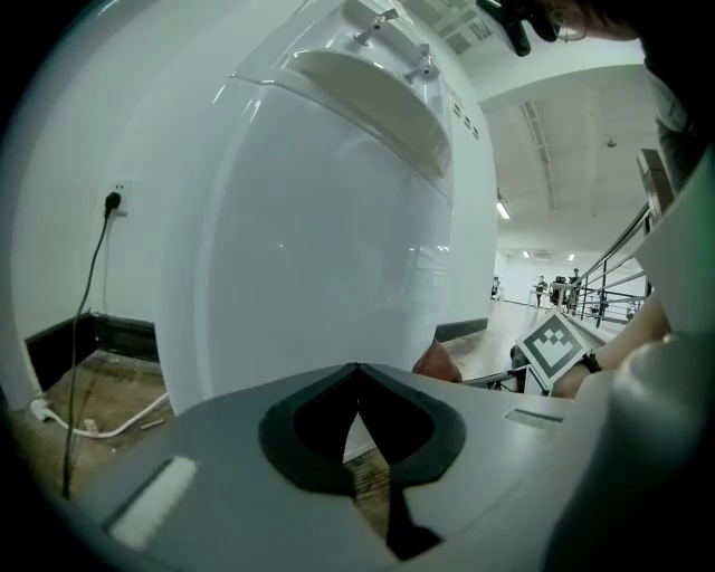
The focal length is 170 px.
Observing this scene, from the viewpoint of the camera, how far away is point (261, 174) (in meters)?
0.083

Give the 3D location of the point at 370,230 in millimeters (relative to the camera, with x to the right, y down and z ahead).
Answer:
(12, -43, 135)

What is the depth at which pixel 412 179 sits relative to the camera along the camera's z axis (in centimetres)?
15.9

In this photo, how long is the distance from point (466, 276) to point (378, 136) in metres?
0.908

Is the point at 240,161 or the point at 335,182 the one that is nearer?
the point at 240,161

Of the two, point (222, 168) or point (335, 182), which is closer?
point (222, 168)

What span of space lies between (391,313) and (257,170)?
159 mm

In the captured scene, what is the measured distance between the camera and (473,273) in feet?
2.835

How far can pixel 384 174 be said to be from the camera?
0.137 meters

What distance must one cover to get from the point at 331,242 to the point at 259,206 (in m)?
0.052

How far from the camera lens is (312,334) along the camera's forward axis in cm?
11.6

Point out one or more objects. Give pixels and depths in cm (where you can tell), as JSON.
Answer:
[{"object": "cloth", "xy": [437, 360], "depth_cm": 20.0}, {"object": "wall socket", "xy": [122, 193]}]

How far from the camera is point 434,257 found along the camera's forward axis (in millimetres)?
199

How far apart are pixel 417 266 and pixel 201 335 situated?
19.4cm

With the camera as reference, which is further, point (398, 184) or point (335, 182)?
point (398, 184)

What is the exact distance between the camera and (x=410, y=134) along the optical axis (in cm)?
13.7

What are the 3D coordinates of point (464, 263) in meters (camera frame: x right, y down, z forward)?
(0.561, -0.106, 0.790)

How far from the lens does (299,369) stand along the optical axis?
0.370ft
